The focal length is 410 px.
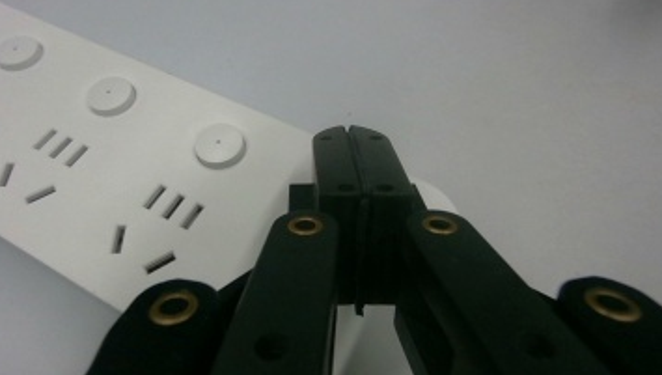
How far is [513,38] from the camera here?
7.40 inches

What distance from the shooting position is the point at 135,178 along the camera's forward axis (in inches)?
4.40

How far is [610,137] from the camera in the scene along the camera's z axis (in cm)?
16.0

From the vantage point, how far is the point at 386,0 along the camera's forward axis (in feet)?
0.658

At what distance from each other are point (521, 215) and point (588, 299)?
3.31 inches

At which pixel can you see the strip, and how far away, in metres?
[90,146], 0.117 metres

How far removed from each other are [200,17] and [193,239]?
134mm

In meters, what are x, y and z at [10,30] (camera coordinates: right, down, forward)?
(-0.117, -0.057, 0.141)

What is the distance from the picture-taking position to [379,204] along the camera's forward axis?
0.269 feet

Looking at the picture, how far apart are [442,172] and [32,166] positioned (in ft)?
0.434

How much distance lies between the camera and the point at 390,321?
11.4cm

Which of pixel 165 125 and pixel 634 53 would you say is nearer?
pixel 165 125

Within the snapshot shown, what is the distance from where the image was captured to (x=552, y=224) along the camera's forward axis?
0.140 m

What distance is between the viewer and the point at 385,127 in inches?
6.29

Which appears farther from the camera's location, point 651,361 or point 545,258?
point 545,258

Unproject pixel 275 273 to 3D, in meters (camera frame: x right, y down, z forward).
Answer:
(-0.009, 0.014, 0.064)

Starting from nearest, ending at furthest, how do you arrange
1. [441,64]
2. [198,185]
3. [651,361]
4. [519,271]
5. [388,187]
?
[651,361] → [388,187] → [198,185] → [519,271] → [441,64]

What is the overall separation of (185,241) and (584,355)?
86 mm
